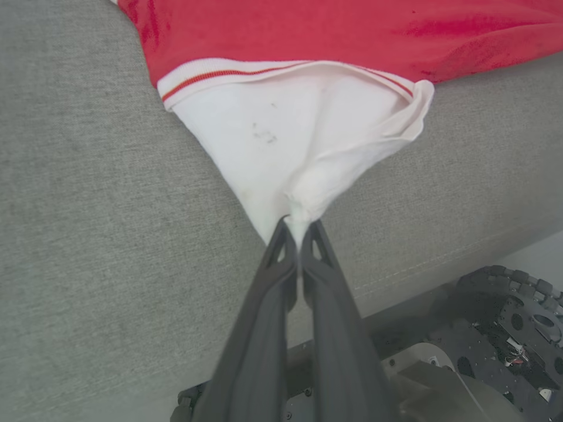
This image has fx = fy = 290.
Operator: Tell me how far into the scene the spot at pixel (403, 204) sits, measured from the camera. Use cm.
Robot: approx. 20.0cm
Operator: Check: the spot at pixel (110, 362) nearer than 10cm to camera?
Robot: no
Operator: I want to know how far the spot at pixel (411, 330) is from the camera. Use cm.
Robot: approx. 42.1cm
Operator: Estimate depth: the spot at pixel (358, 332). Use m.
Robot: approx. 0.061m
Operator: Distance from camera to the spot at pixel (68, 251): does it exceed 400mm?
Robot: no
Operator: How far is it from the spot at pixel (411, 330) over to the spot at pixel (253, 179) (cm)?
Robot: approx. 39.6cm
